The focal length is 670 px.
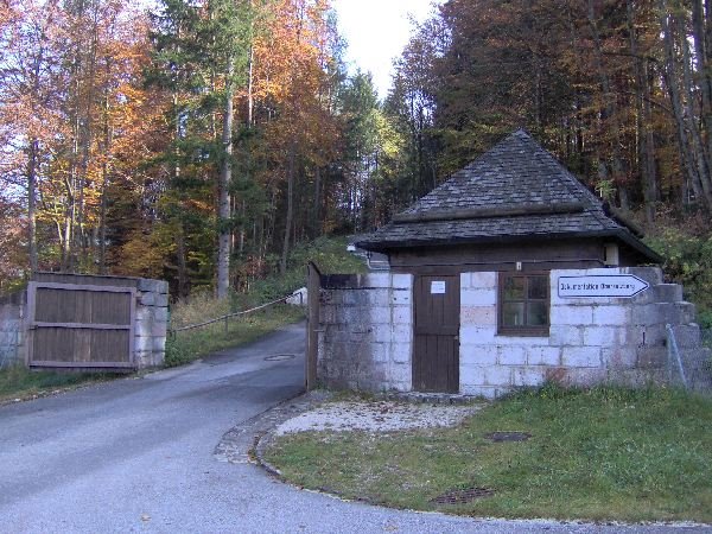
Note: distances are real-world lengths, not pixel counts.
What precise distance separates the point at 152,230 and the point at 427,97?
2061 cm

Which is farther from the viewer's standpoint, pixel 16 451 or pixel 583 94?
pixel 583 94

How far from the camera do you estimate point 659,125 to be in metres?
24.6

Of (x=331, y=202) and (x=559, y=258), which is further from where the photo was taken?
(x=331, y=202)

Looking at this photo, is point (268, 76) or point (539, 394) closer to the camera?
point (539, 394)

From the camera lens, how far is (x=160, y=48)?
23.6 metres

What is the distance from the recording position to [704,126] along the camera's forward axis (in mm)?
19922

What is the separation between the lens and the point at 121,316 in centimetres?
1436

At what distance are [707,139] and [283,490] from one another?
55.6ft

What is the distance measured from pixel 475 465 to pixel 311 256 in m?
25.6

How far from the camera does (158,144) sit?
28.9 m

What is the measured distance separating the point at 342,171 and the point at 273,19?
66.2ft

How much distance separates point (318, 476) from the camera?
7074mm

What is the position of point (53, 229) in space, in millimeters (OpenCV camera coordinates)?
(-13649, -1689, 30484)

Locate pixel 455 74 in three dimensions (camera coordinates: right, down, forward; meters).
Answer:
(4.90, -9.54, 33.38)

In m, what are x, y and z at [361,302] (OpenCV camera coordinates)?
(0.10, 0.62, 12.02)

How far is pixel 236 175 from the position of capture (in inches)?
987

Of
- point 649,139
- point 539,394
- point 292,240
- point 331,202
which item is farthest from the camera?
point 331,202

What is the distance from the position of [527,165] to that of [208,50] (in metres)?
14.6

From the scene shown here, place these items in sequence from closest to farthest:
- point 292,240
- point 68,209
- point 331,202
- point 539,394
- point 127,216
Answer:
1. point 539,394
2. point 68,209
3. point 127,216
4. point 292,240
5. point 331,202

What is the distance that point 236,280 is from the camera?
31.1 m

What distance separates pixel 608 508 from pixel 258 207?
21.4m

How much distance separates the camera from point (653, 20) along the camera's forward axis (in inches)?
888
